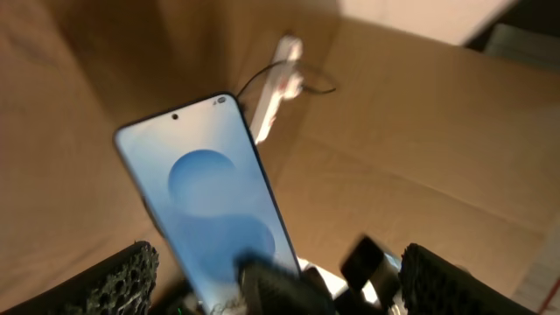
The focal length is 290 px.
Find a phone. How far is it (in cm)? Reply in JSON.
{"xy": [187, 150], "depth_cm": 17.1}
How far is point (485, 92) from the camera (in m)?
0.805
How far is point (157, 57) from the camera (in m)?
0.280
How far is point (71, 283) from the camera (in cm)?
6.4
